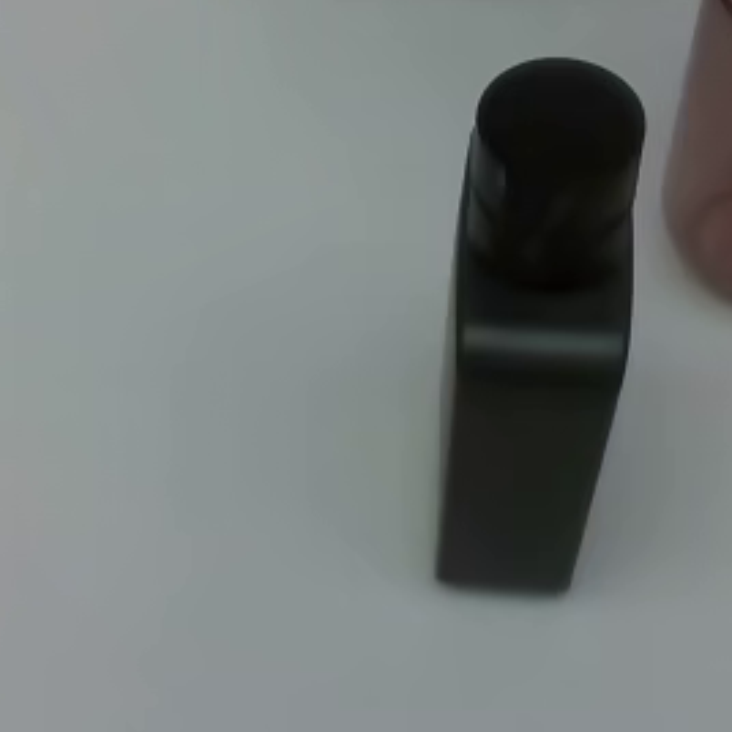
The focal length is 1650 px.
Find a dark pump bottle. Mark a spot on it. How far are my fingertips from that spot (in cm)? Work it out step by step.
Where the fingertips would meet: at (396, 729), depth ≈ 12.4 cm
Dark pump bottle: at (542, 241), depth ≈ 30.5 cm
Forward = object depth - fingertip depth = 30.5 - 12.4 = 18.1 cm
Right of the fingertips ≈ 3.2 cm
Down from the fingertips ≈ -4.6 cm
Distance = √(forward² + right² + down²) = √(18.1² + 3.2² + (-4.6)²) = 18.9 cm
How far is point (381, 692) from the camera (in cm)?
37.0
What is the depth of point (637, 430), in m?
0.413
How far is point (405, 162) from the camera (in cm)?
46.4
